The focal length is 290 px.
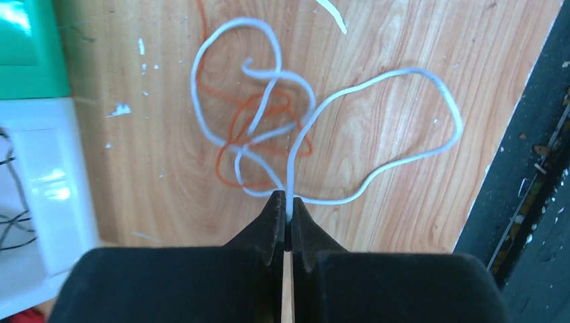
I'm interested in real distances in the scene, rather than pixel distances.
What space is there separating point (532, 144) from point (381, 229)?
0.106 metres

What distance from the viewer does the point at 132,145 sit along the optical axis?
0.622ft

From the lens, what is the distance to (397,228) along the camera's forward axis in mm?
187

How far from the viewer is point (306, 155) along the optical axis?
0.581ft

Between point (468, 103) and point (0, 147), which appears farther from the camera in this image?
point (0, 147)

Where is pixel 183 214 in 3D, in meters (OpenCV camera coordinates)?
(-0.075, 0.035, 0.203)

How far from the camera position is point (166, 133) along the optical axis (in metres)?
0.184

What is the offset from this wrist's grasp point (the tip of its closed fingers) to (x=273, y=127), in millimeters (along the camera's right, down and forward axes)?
(-9, -40, 24)

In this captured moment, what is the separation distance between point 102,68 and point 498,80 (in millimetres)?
224

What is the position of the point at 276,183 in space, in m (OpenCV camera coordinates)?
(-0.009, 0.012, 0.186)

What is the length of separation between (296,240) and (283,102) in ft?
0.328

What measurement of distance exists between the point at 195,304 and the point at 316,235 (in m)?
0.064

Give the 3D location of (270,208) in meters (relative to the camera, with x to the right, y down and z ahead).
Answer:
(-0.008, 0.018, 0.118)

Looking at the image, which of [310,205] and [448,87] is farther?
[310,205]

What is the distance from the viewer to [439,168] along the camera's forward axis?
170 millimetres

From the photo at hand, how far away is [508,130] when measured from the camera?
17.6 cm

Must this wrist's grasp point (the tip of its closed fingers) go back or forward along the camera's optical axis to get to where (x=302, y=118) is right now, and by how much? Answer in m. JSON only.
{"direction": "forward", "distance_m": 0.020}

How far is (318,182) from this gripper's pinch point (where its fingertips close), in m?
0.039

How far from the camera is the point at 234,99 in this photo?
0.560ft

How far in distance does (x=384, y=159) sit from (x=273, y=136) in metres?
0.068

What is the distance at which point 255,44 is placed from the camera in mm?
159

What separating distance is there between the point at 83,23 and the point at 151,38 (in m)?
0.042

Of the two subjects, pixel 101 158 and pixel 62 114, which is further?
pixel 101 158

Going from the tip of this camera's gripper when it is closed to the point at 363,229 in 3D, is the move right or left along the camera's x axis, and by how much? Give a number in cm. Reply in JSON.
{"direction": "right", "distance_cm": 4.9}

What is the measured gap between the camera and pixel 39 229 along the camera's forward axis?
6.49 inches
